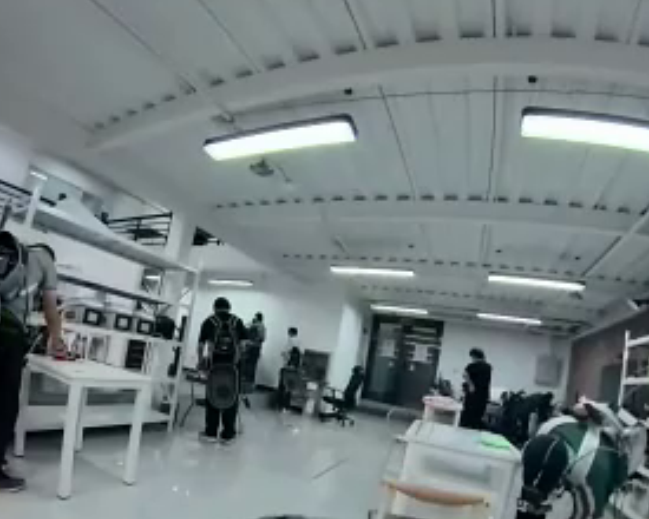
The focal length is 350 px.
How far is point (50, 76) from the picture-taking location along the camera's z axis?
7.814 feet

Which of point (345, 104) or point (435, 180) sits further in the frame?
point (435, 180)

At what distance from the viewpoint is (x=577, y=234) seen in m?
3.82

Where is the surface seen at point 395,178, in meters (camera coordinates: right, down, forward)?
(0.690, -0.800, 3.568)

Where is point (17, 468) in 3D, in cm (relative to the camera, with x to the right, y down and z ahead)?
(-203.4, 130.2, 155.8)

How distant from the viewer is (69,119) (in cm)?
297.1

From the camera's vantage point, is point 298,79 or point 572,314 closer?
point 298,79

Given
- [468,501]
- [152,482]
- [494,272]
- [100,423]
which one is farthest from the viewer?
[494,272]

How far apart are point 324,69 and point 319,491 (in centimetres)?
309.1

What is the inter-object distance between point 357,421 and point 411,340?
1.50 metres

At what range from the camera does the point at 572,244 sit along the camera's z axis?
4056mm

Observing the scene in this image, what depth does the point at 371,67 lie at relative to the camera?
83.64 inches

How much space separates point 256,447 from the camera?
11.015ft

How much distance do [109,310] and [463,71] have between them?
323.1 centimetres

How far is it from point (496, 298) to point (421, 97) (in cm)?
365.3

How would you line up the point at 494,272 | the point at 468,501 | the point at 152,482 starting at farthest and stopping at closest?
the point at 494,272
the point at 152,482
the point at 468,501

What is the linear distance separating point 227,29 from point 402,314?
4.35 metres

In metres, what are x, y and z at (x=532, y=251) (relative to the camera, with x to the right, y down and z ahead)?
(2.698, -0.192, 4.498)

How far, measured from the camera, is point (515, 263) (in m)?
4.94

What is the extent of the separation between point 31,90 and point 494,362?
21.317ft

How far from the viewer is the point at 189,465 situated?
2469 mm

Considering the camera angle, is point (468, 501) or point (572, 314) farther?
point (572, 314)

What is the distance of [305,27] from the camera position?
2.05 metres
